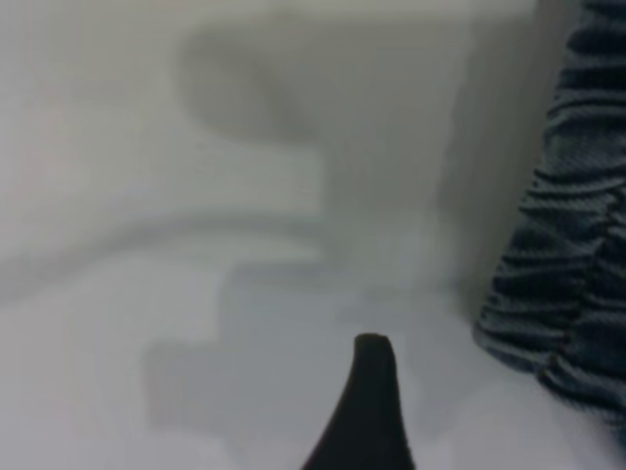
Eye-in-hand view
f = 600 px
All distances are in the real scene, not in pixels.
the point at (365, 385) ↔ the point at (357, 422) distance:
0.5 in
lens-to-point at (357, 422) distance:
3.7 in
straight-line distance the point at (377, 384) to the point at (334, 440):
0.7 in
depth at the point at (365, 385):
4.1 in
